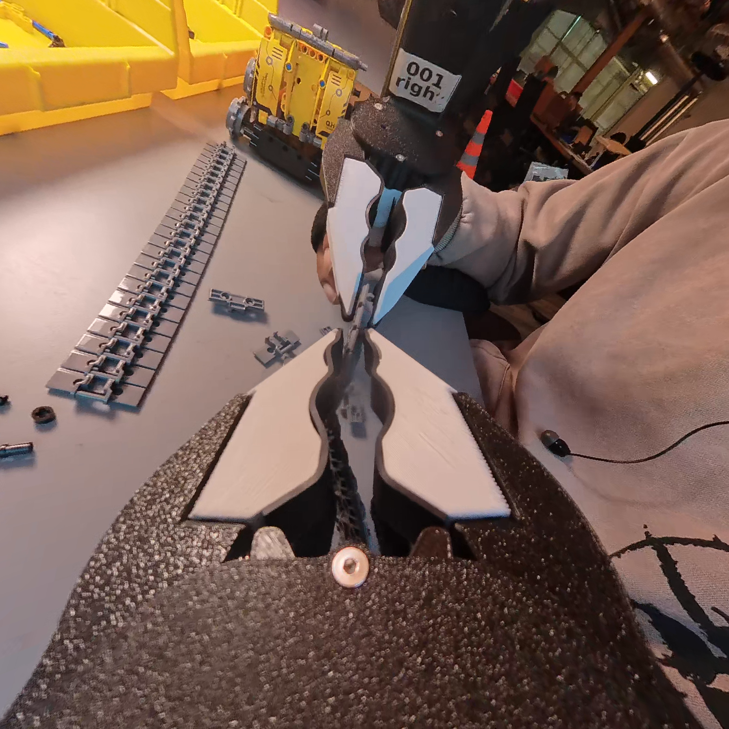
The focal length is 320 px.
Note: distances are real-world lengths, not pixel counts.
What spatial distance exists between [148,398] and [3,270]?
103 mm

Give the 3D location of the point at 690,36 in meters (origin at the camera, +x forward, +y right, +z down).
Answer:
(4.305, 4.306, -4.338)

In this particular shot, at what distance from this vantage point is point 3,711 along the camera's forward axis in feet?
0.324

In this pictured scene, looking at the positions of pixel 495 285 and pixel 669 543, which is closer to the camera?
pixel 669 543

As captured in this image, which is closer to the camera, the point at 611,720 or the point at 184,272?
the point at 611,720

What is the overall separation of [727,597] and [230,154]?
484 mm

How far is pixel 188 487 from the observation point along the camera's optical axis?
0.223 ft

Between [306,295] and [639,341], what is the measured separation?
0.256 meters

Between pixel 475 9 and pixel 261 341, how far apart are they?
211mm

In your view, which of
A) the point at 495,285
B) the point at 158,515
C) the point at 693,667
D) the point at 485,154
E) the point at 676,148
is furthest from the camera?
the point at 485,154

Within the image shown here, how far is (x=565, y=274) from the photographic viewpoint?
14.40 inches

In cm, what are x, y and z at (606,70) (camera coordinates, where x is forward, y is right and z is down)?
(476.3, 355.6, -432.1)

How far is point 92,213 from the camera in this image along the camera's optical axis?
0.698ft

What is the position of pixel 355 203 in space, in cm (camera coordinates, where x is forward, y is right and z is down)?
(18.3, -0.5, -9.2)

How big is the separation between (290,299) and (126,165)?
168mm

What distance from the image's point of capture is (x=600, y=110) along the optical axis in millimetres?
4853

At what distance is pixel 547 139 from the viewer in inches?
130.41

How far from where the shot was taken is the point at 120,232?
0.216 m

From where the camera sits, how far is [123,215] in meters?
0.225

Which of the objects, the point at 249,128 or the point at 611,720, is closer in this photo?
the point at 611,720

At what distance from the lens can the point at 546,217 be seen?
360 mm

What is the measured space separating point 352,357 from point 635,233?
31.6cm

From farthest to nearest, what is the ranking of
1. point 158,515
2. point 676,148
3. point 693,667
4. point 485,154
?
1. point 485,154
2. point 676,148
3. point 693,667
4. point 158,515
